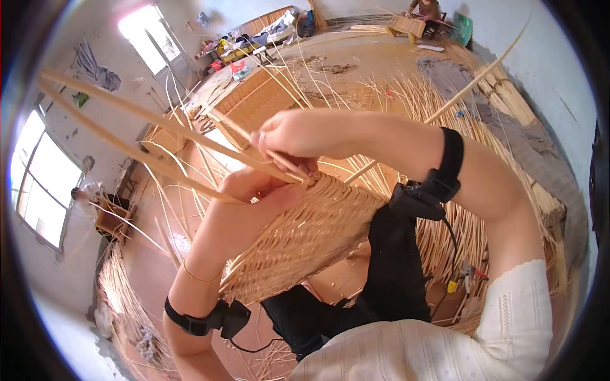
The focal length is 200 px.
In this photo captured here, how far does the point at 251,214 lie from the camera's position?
15.5 cm

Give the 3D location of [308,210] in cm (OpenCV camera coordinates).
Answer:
(-0.2, 3.0, 23.9)

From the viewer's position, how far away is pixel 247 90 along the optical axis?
65.20 inches

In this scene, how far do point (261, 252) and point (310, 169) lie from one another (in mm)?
126

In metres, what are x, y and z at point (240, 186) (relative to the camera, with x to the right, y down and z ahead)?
(-0.062, 0.000, 0.165)

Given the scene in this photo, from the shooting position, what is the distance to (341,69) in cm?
189.0

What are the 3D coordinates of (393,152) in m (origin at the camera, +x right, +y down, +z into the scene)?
(0.078, -0.033, 0.171)

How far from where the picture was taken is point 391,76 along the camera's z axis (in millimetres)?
1621

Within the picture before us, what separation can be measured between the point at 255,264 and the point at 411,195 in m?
0.223

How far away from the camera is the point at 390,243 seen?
1.446 feet

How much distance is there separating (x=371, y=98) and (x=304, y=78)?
3.083 ft

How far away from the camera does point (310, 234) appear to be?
30.1 centimetres

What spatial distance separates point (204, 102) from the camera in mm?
2739

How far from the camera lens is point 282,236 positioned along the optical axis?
0.802 feet

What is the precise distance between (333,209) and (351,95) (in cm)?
157.2

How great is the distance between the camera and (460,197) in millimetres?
152
